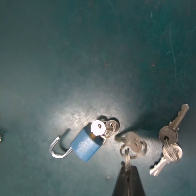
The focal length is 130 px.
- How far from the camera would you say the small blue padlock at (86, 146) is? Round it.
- 5 in
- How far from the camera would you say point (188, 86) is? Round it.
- 4 in
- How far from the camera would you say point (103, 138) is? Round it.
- 5 in
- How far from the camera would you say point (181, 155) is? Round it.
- 4 in
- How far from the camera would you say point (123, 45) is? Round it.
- 4 in
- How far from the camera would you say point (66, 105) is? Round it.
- 6 in
